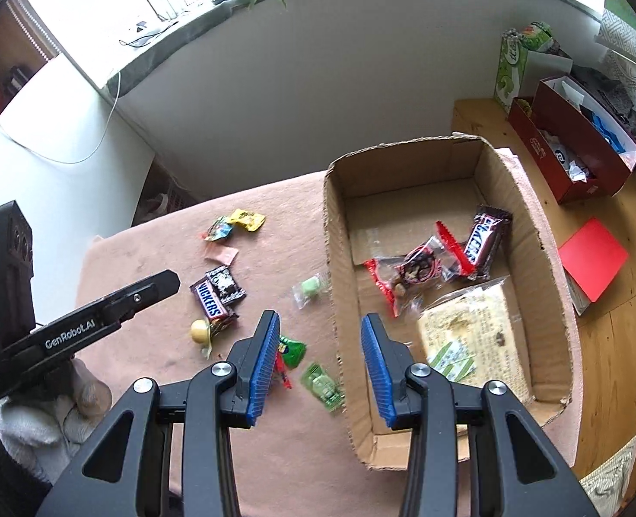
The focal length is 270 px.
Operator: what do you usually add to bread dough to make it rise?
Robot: yeast
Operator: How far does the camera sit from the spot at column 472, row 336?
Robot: about 0.173 m
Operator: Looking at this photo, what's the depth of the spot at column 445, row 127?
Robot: about 0.746 m
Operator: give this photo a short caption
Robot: robot gripper sorting sweets on a pink surface
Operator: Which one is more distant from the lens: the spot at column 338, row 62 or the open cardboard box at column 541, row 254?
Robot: the spot at column 338, row 62
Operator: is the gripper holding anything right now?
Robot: no, its jaws are open and empty.
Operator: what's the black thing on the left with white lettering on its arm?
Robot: a realsense camera
